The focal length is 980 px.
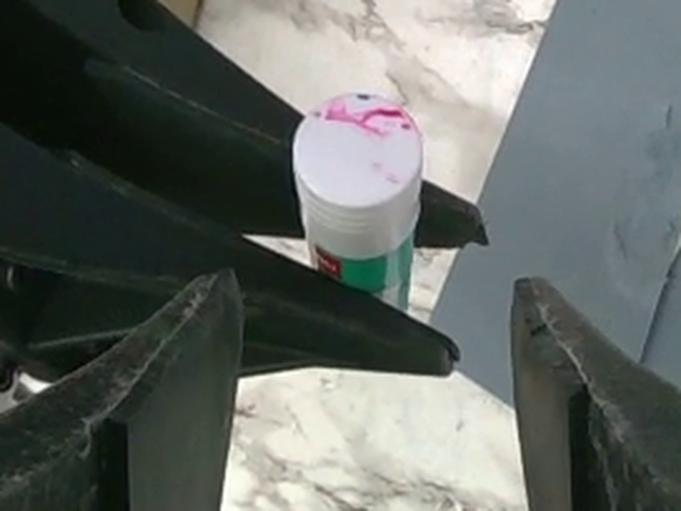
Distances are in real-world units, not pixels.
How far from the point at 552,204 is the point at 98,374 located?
29.5cm

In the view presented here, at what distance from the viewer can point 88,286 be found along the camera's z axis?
0.19m

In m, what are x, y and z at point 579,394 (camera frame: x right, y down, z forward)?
(0.023, 0.014, 0.096)

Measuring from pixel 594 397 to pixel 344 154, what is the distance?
65 mm

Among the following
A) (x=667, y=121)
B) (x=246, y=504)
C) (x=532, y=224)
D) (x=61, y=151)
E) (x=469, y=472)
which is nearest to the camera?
(x=61, y=151)

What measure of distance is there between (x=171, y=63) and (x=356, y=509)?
325 mm

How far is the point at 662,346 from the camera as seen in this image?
359 millimetres

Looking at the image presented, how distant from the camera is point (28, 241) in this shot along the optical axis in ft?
0.50

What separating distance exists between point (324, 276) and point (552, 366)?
75mm

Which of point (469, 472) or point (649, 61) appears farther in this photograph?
point (469, 472)

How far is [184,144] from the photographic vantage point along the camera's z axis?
0.576 feet

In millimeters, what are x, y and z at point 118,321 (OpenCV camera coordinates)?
(-41, 12, 187)

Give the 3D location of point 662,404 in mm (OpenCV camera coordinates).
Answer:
(31, 14, 93)

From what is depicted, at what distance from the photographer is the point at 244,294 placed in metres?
0.17

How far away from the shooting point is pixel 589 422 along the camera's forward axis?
89 mm

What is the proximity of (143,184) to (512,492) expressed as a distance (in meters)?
0.27

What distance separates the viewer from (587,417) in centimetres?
9.1

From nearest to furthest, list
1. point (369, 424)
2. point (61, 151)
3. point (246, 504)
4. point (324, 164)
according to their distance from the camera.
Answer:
point (324, 164)
point (61, 151)
point (369, 424)
point (246, 504)

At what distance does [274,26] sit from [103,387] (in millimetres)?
389

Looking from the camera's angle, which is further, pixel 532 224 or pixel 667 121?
pixel 532 224

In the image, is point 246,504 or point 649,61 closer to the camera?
point 649,61

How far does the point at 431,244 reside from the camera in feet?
0.64

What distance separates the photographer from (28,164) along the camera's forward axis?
0.499 feet
